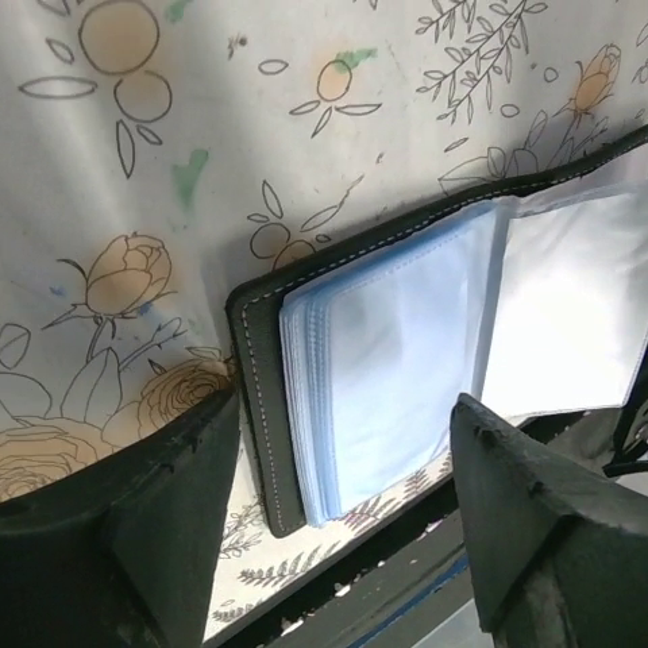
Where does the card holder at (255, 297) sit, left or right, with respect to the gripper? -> left
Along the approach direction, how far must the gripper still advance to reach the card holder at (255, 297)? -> about 0.007 m
